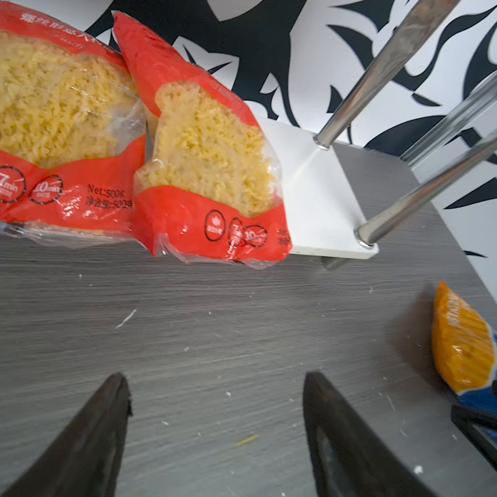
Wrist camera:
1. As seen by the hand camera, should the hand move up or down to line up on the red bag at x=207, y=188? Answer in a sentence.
For the fingers to point right at the red bag at x=207, y=188, the wrist-cam view says move up.
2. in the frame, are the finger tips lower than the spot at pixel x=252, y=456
No.
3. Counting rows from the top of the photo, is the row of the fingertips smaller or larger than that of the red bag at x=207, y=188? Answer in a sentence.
The row number is larger for the fingertips.
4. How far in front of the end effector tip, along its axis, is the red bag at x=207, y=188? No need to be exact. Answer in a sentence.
The along-axis distance from the fingertips to the red bag at x=207, y=188 works out to 6 in.
